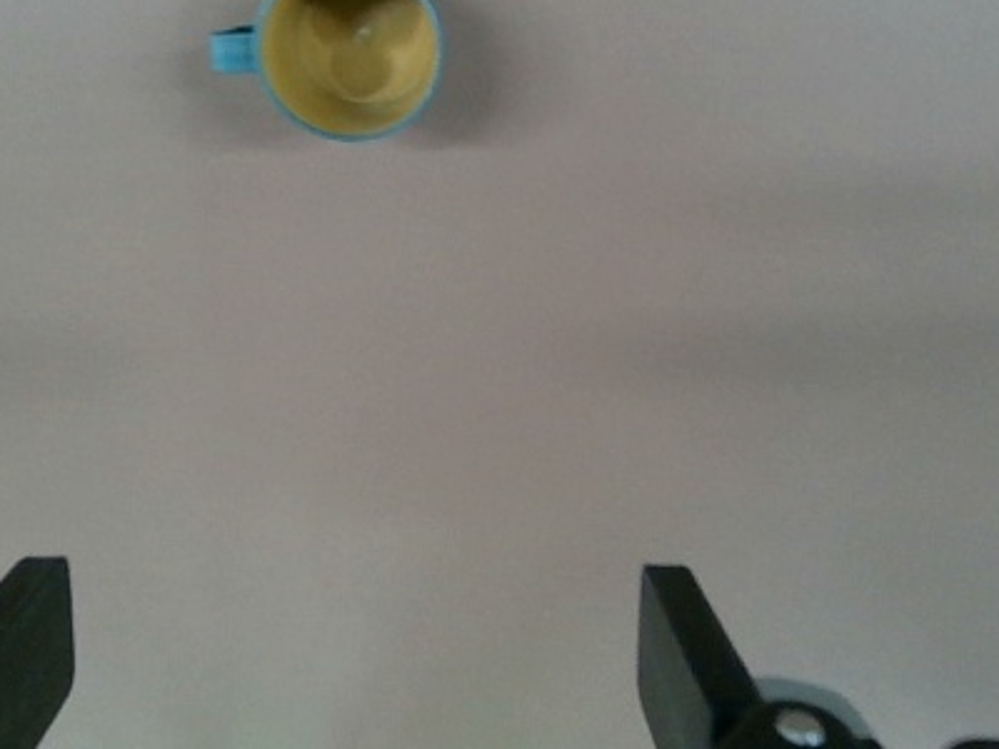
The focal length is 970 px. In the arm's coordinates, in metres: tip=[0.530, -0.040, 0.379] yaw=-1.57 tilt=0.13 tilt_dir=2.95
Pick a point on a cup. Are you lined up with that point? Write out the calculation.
Cup: at (340, 43)
Spot straight below the gripper: (418, 172)
Gap right in the picture ≈ -0.040 m
Gap up in the picture ≈ 0.071 m
Picture right, in the arm's axes = (cos(yaw), sin(yaw)) = (cos(-1.57), sin(-1.57)) = (0.001, -1.000)
Picture up, in the arm's axes = (-sin(yaw), cos(yaw)) = (1.000, 0.001)
Move = gap right × picture right + gap up × picture up = -0.040 × (0.001, -1.000) + 0.071 × (1.000, 0.001) = (0.071, 0.040) m
Goal = tip + move = (0.530, -0.040) + (0.071, 0.040) = (0.601, 0.000) m
Distance to move = √(0.071² + 0.040²) = 0.081 m
Lined up (within 0.02 m)? 0.081 ≥ 0.02, so no
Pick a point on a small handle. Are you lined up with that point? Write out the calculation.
Small handle: at (231, 43)
Spot straight below the gripper: (418, 172)
Gap right in the picture ≈ -0.090 m
Gap up in the picture ≈ 0.074 m
Picture right, in the arm's axes = (cos(yaw), sin(yaw)) = (cos(-1.57), sin(-1.57)) = (0.001, -1.000)
Picture up, in the arm's axes = (-sin(yaw), cos(yaw)) = (1.000, 0.001)
Move = gap right × picture right + gap up × picture up = -0.090 × (0.001, -1.000) + 0.074 × (1.000, 0.001) = (0.074, 0.090) m
Goal = tip + move = (0.530, -0.040) + (0.074, 0.090) = (0.604, 0.050) m
Distance to move = √(0.074² + 0.090²) = 0.117 m
Lined up (within 0.02 m)? 0.117 ≥ 0.02, so no
